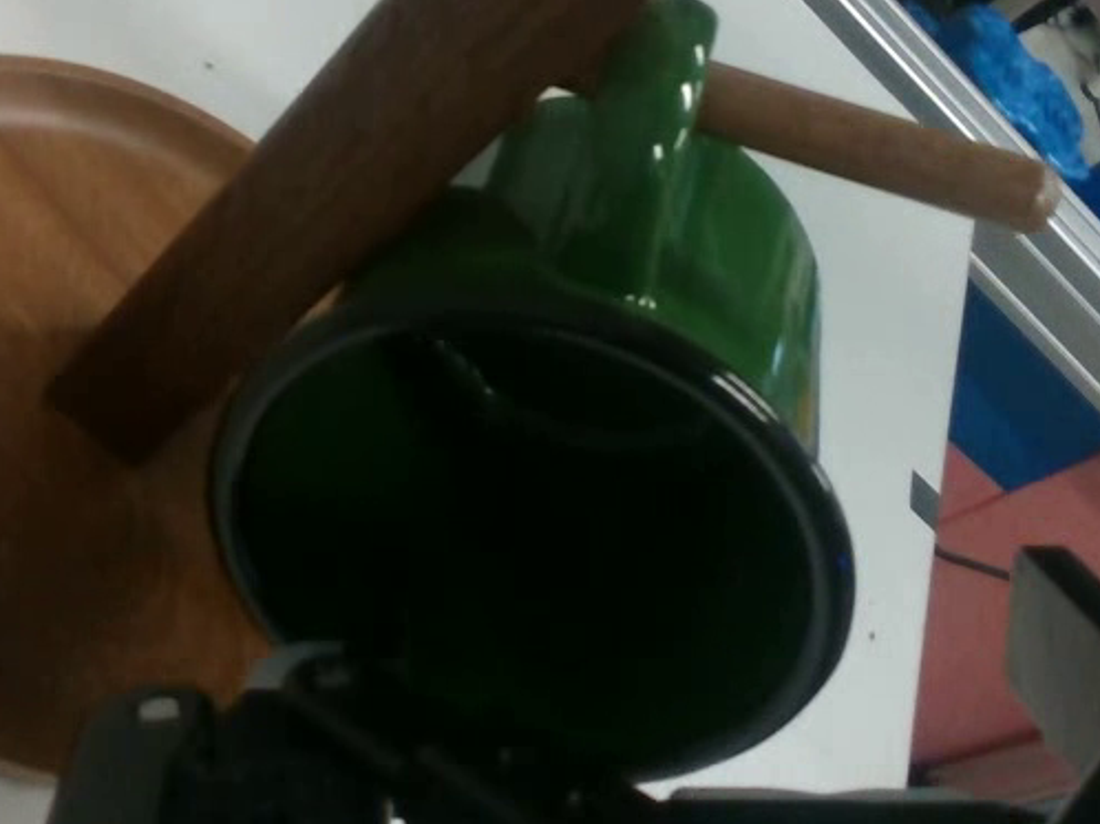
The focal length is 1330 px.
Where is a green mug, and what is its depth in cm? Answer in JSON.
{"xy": [526, 478], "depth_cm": 25.3}
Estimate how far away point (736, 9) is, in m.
0.558
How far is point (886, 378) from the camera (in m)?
0.488
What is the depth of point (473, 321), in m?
0.175
